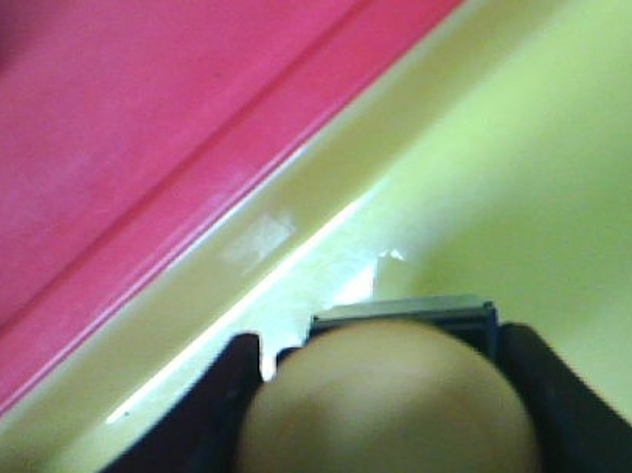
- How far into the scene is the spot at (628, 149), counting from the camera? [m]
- 0.182 m
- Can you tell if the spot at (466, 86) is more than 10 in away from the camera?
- no
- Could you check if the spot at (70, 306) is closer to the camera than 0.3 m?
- yes
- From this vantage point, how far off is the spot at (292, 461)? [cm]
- 9.0 cm
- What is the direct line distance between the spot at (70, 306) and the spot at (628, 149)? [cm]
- 13.6 cm
